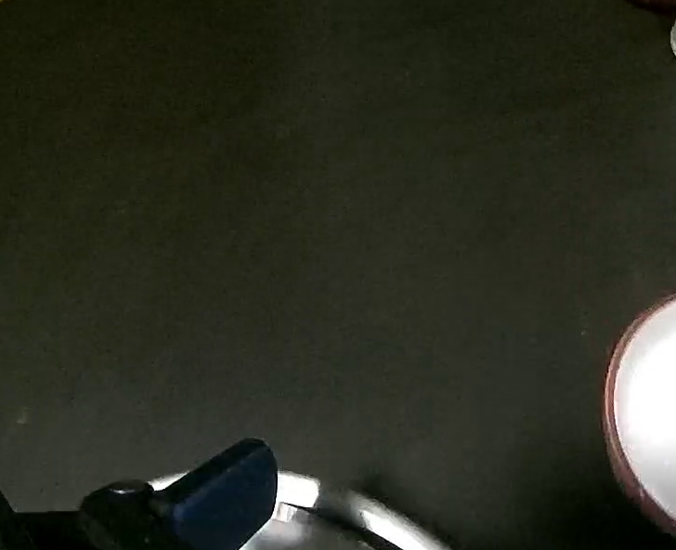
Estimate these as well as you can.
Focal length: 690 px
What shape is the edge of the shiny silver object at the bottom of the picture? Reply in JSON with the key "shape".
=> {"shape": "curved"}
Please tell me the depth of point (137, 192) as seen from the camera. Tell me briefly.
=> Close to 11.9 inches.
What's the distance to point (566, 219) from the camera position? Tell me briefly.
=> Approximately 10.7 inches.
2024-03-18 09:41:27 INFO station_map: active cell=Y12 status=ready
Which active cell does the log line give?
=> Y12
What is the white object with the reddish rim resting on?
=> A dark surface
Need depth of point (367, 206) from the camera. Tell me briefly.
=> Somewhere near 11.2 inches.
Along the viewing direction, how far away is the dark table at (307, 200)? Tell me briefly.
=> Around 11.4 inches.
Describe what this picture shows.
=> A mostly empty dark surface is seen from above, with a round white object with a reddish rim partly in view at the right and a dark blue and black gripper-like part in front of a shiny silver curved object at the bottom.
